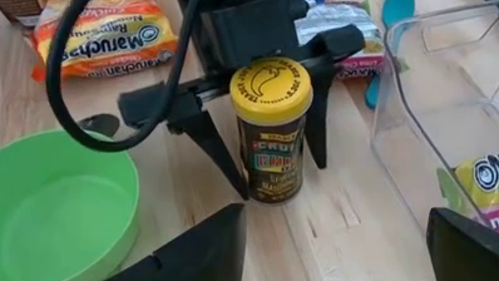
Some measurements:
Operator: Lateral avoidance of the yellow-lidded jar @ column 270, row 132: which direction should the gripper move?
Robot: right
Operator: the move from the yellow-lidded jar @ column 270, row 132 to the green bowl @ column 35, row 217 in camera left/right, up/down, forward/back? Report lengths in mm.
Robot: 177 left; 60 down; 49 forward
